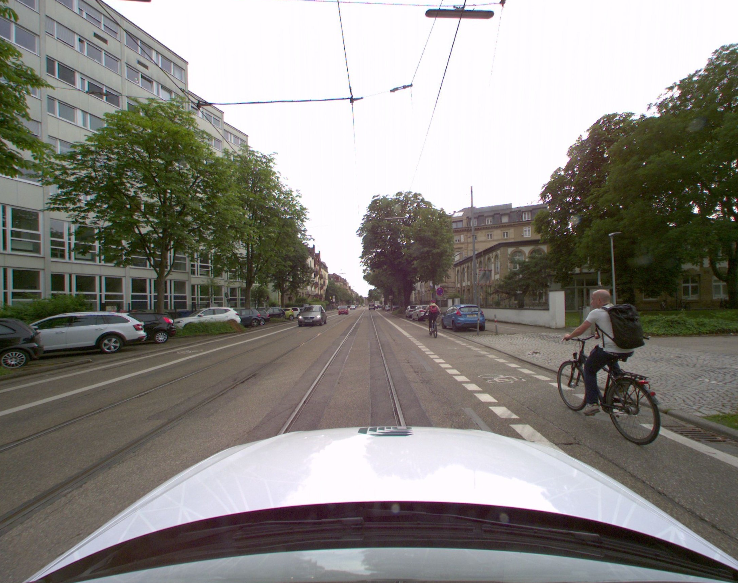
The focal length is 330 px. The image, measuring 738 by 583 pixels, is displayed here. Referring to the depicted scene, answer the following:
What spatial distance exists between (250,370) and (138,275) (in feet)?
88.2

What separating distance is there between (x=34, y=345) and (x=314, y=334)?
33.4 ft

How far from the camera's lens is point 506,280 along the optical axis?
97.8 ft

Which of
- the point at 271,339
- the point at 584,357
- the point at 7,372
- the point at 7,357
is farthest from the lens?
the point at 271,339

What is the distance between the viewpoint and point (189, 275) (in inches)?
1291

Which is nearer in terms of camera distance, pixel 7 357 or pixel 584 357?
pixel 584 357

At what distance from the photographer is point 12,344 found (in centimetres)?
908

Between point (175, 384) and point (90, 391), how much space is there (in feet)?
4.79

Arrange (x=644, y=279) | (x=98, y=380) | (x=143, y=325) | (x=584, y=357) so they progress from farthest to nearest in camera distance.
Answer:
(x=644, y=279), (x=143, y=325), (x=98, y=380), (x=584, y=357)

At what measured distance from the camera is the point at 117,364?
968 centimetres

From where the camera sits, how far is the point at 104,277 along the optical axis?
26.6 meters

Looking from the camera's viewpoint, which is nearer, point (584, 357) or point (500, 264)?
point (584, 357)

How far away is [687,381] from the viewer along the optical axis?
5923 mm

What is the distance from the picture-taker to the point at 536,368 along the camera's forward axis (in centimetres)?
771

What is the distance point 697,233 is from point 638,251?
4.58m

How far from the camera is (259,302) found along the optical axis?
49.4 m

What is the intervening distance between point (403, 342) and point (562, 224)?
2071 cm

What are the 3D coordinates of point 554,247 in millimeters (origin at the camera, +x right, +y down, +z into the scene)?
(16499, -3807, 28721)

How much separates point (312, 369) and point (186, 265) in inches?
1185

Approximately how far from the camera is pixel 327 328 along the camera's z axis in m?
21.7

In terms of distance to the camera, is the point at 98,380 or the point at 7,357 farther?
the point at 7,357

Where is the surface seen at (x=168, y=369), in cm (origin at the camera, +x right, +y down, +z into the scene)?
(-507, 195, 845)

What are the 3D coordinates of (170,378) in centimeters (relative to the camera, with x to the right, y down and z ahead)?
(-430, 188, 723)
